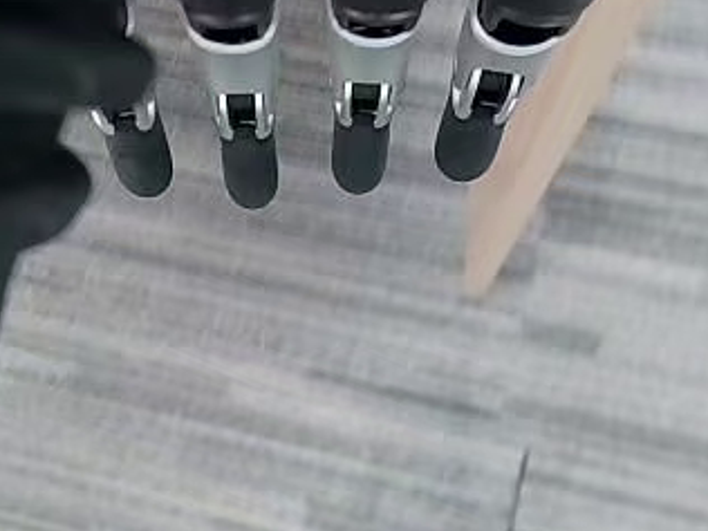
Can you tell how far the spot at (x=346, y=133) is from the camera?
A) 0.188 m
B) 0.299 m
A
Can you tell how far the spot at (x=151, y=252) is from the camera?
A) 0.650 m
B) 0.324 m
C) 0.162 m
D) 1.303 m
A
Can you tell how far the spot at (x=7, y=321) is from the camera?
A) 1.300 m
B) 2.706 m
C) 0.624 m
C
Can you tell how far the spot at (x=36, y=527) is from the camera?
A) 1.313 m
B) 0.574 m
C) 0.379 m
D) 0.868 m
B
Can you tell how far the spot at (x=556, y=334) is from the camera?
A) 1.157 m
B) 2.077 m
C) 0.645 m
C
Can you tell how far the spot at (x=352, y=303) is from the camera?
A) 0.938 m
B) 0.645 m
B
